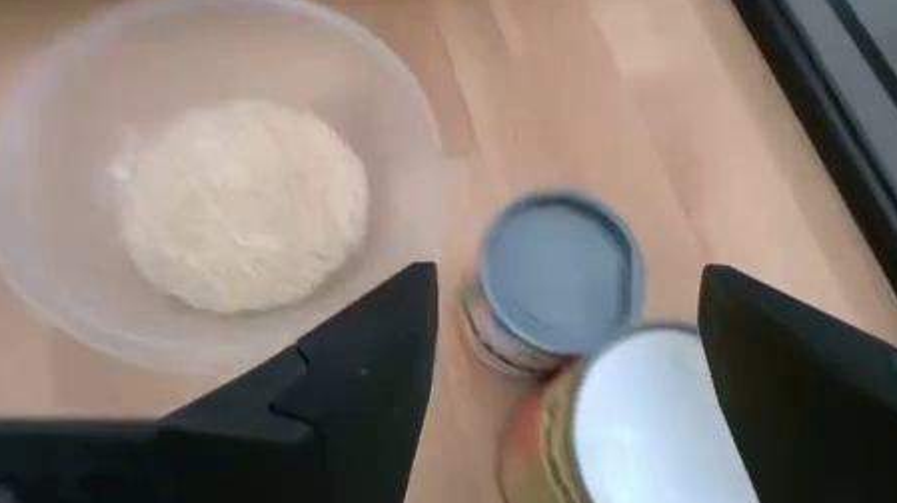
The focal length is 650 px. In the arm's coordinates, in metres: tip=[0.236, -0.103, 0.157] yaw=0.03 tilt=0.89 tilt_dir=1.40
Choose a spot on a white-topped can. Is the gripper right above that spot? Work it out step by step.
White-topped can: at (668, 430)
Spot straight below the gripper: (432, 441)
Gap right in the image ≈ 0.053 m
Gap up in the image ≈ -0.009 m
Image right, in the arm's axes = (cos(yaw), sin(yaw)) = (cos(0.03), sin(0.03)) = (1.000, 0.030)
Image up, in the arm's axes = (-sin(yaw), cos(yaw)) = (-0.030, 1.000)
Move = gap right × image right + gap up × image up = 0.053 × (1.000, 0.030) + (-0.009) × (-0.030, 1.000) = (0.053, -0.007) m
Goal = tip + move = (0.236, -0.103) + (0.053, -0.007) = (0.289, -0.110) m
Distance to move = √(0.053² + (-0.007)²) = 0.053 m
Lined up (within 0.02 m)? 0.053 ≥ 0.02, so no
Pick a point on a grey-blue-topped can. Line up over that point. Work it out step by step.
Grey-blue-topped can: at (554, 272)
Spot straight below the gripper: (432, 441)
Gap right in the image ≈ 0.035 m
Gap up in the image ≈ 0.053 m
Image right, in the arm's axes = (cos(yaw), sin(yaw)) = (cos(0.03), sin(0.03)) = (1.000, 0.030)
Image up, in the arm's axes = (-sin(yaw), cos(yaw)) = (-0.030, 1.000)
Move = gap right × image right + gap up × image up = 0.035 × (1.000, 0.030) + 0.053 × (-0.030, 1.000) = (0.033, 0.054) m
Goal = tip + move = (0.236, -0.103) + (0.033, 0.054) = (0.269, -0.049) m
Distance to move = √(0.033² + 0.054²) = 0.063 m
Already lined up (within 0.02 m)? 0.063 ≥ 0.02, so no
